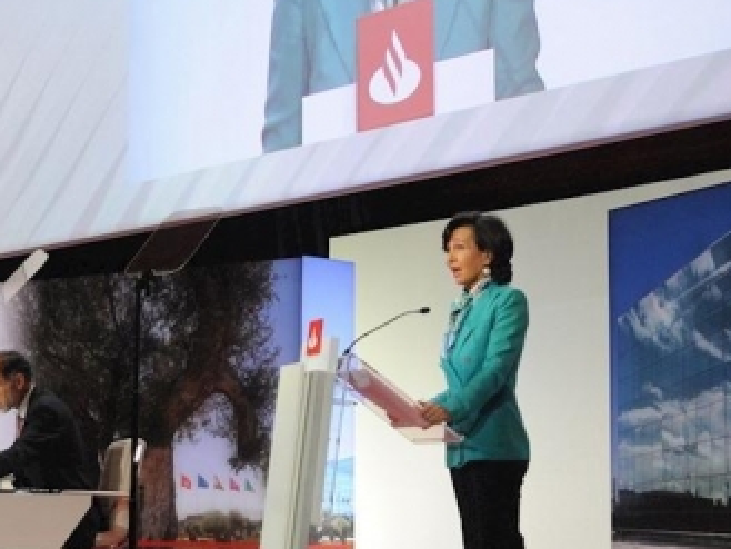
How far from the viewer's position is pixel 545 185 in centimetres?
689

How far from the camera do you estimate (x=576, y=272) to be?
23.0 ft

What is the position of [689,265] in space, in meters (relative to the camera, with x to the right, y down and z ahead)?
(1.27, -0.03, 6.17)

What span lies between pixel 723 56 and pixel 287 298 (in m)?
3.35

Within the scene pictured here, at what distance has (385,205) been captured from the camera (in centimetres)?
737

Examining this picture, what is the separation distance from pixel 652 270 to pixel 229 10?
204 centimetres

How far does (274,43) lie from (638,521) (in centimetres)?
242

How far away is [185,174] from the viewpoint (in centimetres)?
660

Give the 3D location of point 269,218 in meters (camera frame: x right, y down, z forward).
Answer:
(-0.50, -0.29, 8.17)

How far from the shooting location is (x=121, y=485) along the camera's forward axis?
6164mm

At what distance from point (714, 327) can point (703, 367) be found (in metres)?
0.16

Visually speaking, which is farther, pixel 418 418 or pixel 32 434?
pixel 32 434

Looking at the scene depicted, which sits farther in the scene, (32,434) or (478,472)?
(32,434)

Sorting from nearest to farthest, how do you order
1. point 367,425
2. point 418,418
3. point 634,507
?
point 418,418
point 634,507
point 367,425

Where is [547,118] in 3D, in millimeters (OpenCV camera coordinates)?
(597, -511, 5163)

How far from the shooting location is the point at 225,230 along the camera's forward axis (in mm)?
8229

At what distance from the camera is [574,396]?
6957 mm

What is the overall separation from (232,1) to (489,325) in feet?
9.56

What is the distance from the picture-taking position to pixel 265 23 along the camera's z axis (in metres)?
6.28

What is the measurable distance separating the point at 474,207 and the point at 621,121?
2321mm

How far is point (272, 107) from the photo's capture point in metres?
6.20

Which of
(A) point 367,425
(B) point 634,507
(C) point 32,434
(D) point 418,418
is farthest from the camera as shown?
(A) point 367,425

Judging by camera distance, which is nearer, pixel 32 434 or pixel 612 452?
pixel 32 434
